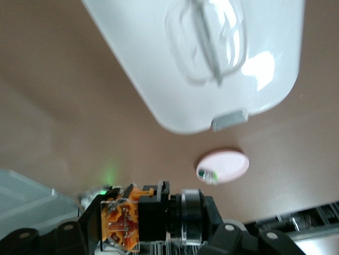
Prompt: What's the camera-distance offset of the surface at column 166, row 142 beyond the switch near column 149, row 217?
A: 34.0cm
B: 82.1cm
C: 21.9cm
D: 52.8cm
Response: D

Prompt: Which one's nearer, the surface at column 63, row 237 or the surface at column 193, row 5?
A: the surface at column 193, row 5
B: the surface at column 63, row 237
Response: B

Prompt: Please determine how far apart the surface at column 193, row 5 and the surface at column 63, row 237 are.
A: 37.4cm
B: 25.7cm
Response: B

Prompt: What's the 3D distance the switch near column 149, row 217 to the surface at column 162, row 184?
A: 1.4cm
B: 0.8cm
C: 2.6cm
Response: C

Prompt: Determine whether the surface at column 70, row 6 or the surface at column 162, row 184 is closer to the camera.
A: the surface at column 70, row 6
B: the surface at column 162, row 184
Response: B

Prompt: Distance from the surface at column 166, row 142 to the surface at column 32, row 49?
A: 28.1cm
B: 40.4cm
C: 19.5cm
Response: B

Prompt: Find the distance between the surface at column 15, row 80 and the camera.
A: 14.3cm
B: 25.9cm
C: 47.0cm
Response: C

